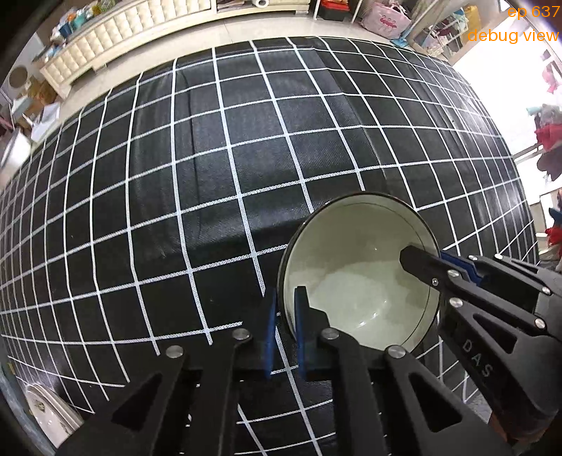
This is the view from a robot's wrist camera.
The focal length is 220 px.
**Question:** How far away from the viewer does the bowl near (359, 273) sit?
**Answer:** 5.8 inches

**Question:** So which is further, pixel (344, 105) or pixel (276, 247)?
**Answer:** Pixel (344, 105)

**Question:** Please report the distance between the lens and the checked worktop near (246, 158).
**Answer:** 6.5 inches

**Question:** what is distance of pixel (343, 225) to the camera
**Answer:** 5.2 inches

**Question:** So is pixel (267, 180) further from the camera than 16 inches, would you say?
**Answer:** No

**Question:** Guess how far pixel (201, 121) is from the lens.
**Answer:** 6.6 inches

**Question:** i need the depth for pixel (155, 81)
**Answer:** 6.8 inches

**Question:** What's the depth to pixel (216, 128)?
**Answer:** 6.6 inches

